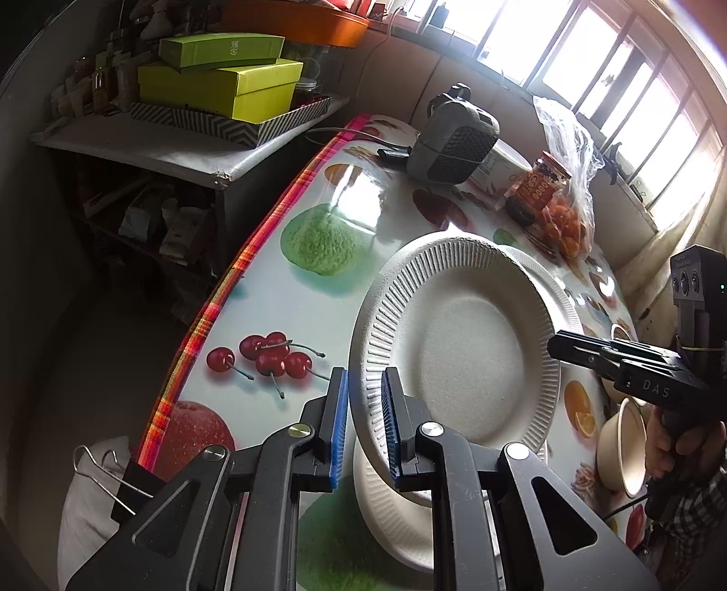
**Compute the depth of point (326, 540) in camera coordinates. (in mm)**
121mm

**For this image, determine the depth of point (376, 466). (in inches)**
4.7in

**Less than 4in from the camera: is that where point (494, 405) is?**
no

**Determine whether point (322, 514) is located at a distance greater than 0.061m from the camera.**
yes

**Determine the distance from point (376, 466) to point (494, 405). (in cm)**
9.0cm

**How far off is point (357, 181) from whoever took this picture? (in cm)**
31.2cm

